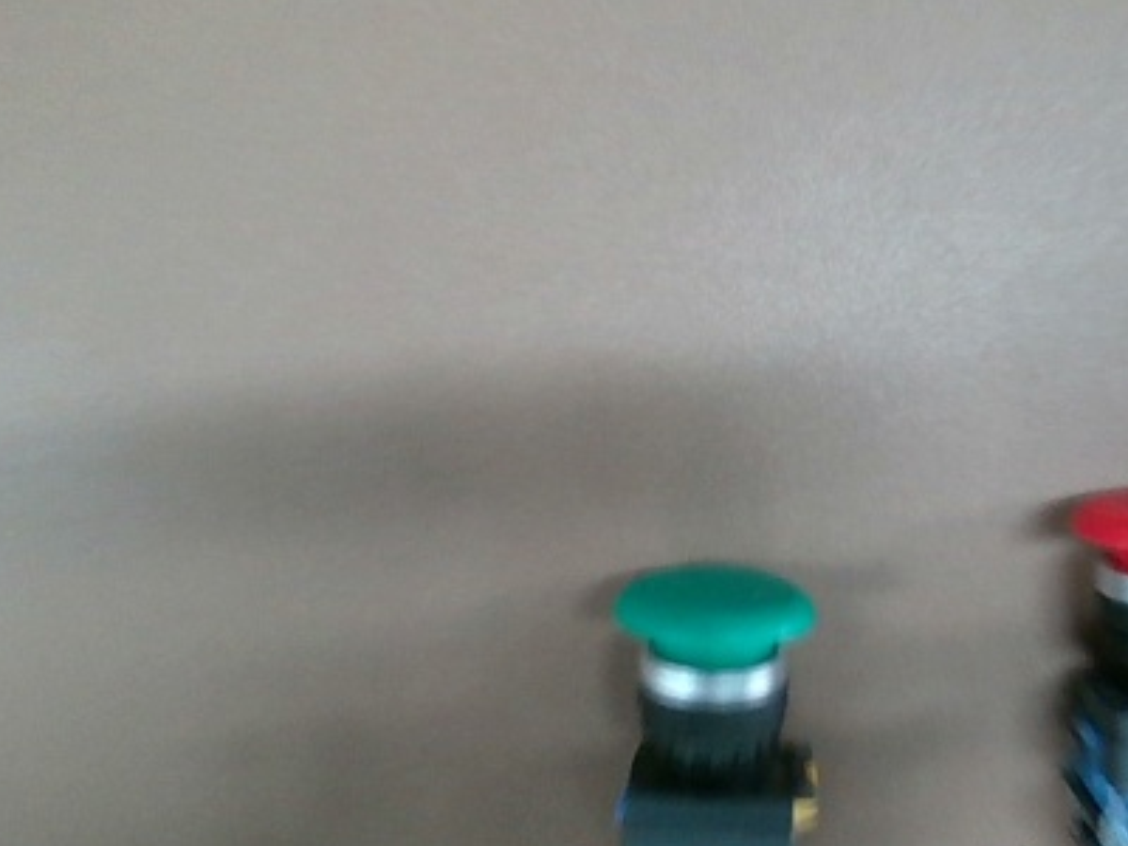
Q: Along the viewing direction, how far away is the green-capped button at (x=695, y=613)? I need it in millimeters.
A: It's roughly 201 millimeters from the lens.
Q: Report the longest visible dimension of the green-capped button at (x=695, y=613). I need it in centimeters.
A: Looks like 3.7 centimeters.
